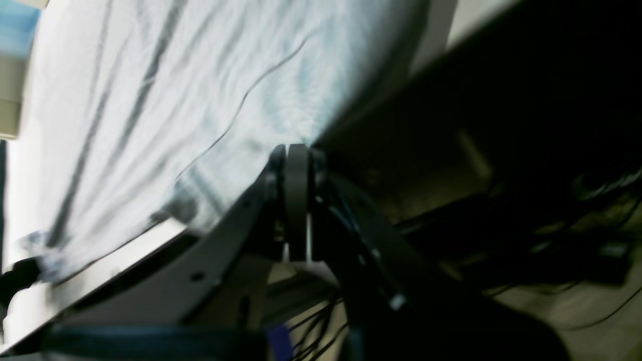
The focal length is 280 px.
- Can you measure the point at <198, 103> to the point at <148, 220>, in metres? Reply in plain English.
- The vector from the point at <198, 103> to the point at <148, 220> has a length of 0.123 metres.
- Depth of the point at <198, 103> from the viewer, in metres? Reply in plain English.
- Relative to the camera, the point at <198, 103> sits at a depth of 0.233 metres.
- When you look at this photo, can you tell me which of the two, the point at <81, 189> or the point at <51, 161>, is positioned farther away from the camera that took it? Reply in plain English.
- When the point at <81, 189> and the point at <51, 161> are compared by camera distance, the farther is the point at <51, 161>.
